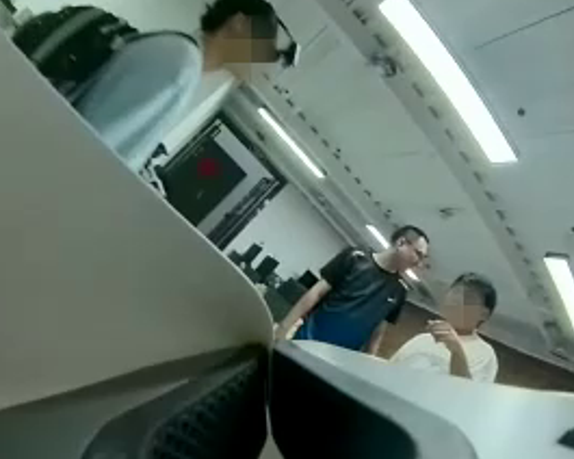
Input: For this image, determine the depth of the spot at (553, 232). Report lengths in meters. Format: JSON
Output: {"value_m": 2.52}
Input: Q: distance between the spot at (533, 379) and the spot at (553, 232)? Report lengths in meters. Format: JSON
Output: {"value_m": 2.39}
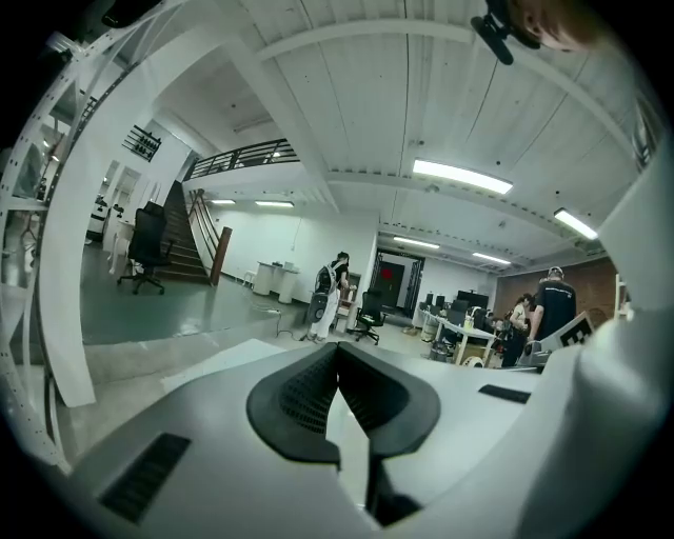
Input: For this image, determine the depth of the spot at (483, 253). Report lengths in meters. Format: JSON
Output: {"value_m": 3.45}
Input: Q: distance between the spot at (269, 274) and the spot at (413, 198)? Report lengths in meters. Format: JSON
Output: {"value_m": 3.53}
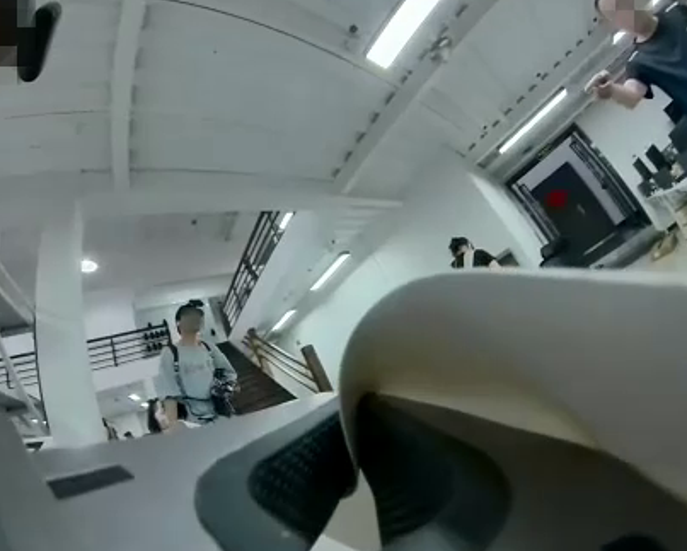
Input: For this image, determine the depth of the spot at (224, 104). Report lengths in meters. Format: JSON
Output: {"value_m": 1.55}
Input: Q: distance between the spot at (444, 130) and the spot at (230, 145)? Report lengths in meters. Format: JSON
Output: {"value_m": 2.45}
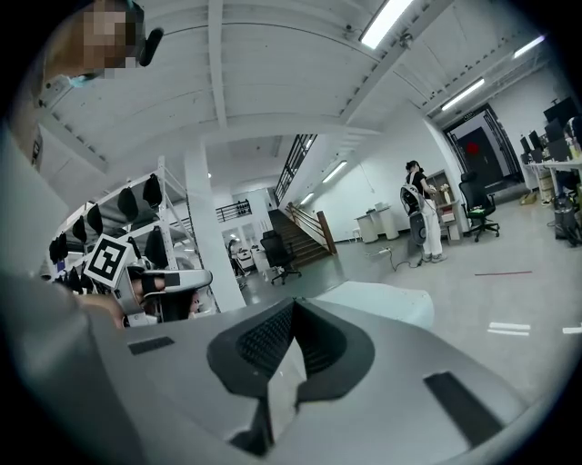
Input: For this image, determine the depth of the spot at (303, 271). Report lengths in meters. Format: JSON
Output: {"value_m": 3.10}
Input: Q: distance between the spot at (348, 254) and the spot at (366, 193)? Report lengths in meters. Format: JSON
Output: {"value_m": 1.86}
